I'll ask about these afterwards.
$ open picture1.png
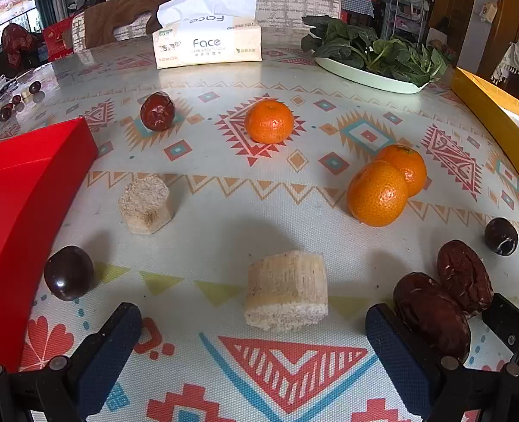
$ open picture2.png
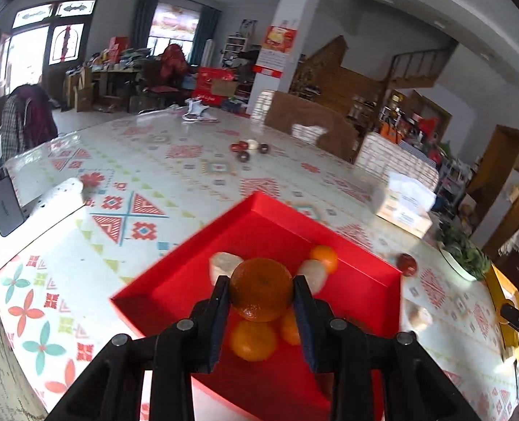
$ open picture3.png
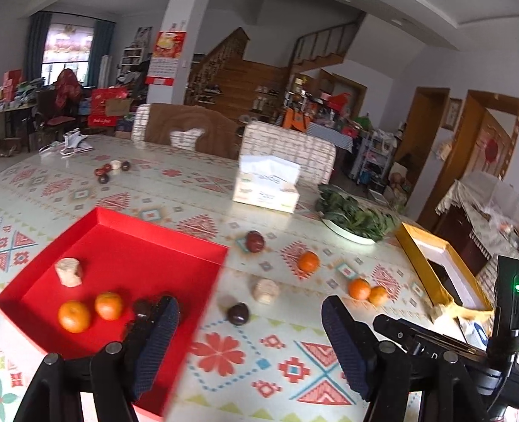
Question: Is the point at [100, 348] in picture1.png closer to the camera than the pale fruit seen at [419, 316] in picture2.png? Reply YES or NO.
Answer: YES

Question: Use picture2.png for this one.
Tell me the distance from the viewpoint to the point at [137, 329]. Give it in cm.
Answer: 12.1 centimeters

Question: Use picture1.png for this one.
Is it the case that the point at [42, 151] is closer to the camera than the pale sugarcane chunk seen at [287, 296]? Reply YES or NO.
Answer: NO

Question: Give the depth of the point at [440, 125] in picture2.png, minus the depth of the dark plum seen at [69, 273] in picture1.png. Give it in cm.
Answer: 319.6 centimeters

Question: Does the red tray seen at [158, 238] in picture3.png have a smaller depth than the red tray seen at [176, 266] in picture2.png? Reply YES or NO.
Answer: NO

